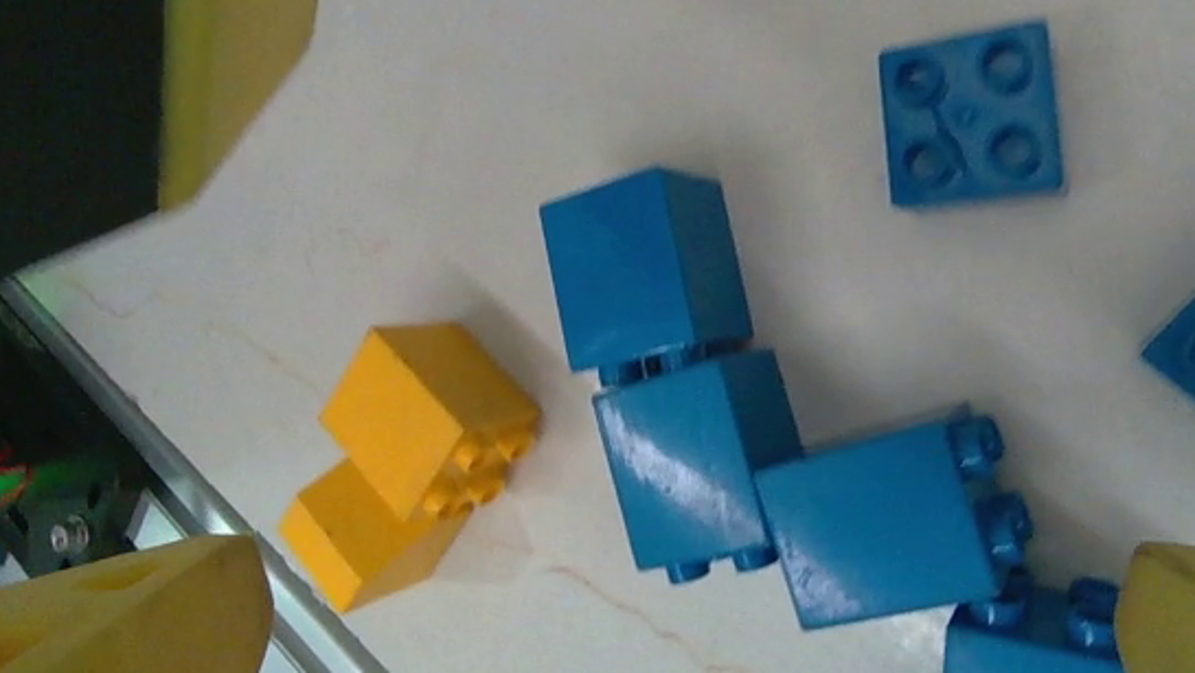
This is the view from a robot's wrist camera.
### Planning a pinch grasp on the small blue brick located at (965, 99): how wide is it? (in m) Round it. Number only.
0.03

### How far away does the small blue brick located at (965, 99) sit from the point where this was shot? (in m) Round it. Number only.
0.16

